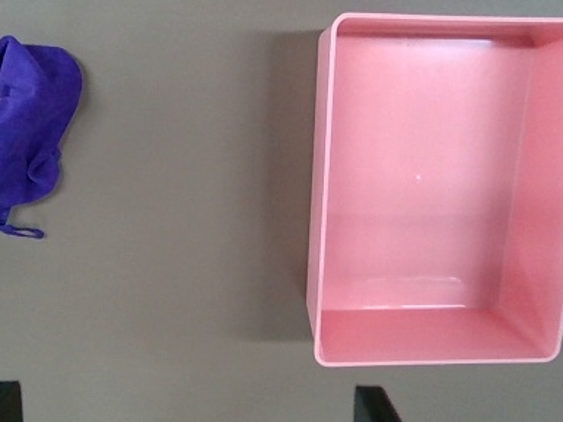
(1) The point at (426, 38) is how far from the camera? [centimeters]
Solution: 56.9 cm.
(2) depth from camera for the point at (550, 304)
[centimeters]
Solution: 57.7 cm.
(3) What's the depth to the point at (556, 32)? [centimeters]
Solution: 53.5 cm.
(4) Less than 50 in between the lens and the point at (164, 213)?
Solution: Yes.
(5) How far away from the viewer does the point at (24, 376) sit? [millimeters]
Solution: 616 mm.
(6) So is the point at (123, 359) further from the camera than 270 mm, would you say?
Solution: Yes.
